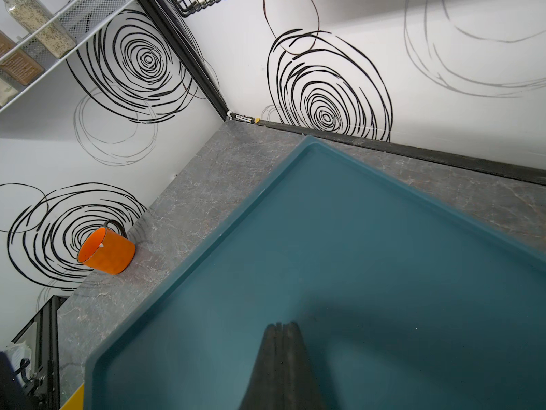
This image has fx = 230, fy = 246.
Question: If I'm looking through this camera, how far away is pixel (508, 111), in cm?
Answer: About 27.8cm

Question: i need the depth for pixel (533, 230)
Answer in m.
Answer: About 0.251m

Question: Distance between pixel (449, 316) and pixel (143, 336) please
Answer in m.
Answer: About 0.144m

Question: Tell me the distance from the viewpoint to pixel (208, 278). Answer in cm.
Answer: About 12.7cm

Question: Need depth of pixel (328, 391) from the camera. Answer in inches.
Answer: About 3.5in

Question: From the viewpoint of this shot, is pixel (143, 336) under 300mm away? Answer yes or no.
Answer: Yes

